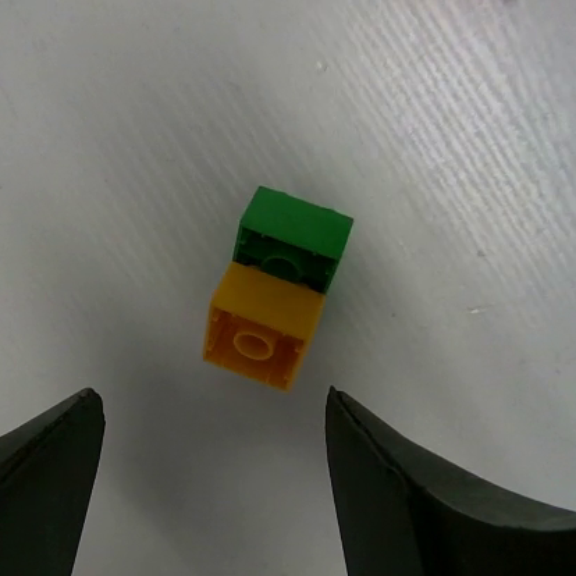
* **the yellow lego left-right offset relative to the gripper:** right by 1.4 centimeters
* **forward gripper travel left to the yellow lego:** 2.7 centimeters
